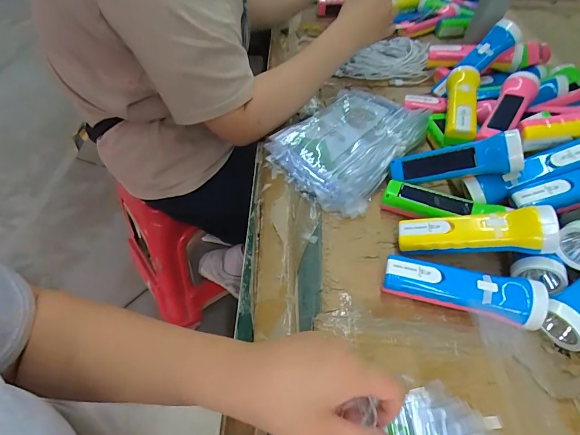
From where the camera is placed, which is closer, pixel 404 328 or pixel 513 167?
pixel 404 328

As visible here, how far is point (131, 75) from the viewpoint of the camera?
1.779 ft

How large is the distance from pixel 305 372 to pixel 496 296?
0.254 meters

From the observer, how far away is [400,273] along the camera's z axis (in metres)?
0.393

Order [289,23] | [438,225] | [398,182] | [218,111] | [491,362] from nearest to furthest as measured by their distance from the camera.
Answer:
[491,362]
[438,225]
[398,182]
[218,111]
[289,23]

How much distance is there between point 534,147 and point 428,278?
0.830ft

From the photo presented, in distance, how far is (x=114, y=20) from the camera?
1.524ft

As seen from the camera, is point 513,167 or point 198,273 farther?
point 198,273

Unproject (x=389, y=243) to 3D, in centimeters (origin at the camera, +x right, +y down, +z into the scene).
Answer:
(13.0, 3.4, 45.9)

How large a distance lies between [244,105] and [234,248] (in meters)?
0.506

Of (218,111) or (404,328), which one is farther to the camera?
(218,111)

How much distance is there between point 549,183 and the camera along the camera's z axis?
428 millimetres

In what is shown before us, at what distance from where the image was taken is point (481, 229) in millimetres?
391

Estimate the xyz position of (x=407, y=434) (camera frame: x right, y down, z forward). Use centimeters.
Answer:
(10.4, 19.2, 30.9)

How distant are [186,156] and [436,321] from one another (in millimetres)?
521

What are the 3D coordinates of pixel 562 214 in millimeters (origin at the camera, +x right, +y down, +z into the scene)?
(340, -3, 436)

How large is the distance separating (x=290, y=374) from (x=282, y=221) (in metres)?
0.253

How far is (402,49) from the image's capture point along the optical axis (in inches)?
32.38

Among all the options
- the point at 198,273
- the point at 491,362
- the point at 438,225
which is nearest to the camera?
the point at 491,362

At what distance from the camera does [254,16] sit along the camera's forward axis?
83.7 centimetres

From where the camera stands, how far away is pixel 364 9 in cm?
55.0

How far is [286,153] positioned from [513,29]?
0.465 meters

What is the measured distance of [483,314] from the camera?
38.1 centimetres
